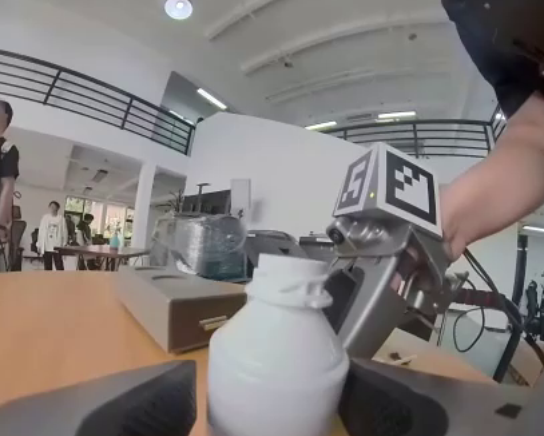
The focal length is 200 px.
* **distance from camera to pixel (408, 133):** 179.6 in
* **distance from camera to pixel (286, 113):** 347.4 in
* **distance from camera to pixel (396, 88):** 246.9 in
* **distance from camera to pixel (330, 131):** 227.2 in
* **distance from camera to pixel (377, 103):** 284.4 in
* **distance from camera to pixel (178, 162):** 213.9 in
